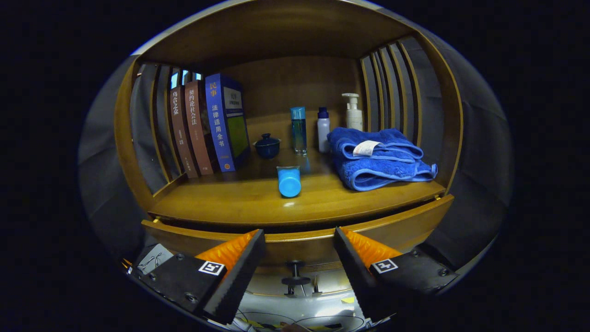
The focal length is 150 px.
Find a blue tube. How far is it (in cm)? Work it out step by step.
Pixel: (289, 180)
Edges: (278, 182), (300, 181)
Apparent size = sqrt((300 - 278)^2 + (182 - 181)^2) = 22 px
Real size: about 3.0 cm
Depth = focal length * real size / apparent size = 150 * 3.0 / 22 = 20.5 cm
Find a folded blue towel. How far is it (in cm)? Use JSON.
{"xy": [380, 163], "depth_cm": 19.1}
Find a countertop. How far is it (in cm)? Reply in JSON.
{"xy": [230, 203], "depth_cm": 20.5}
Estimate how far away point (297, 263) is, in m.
0.135
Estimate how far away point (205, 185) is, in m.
0.267
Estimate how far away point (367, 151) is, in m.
0.196
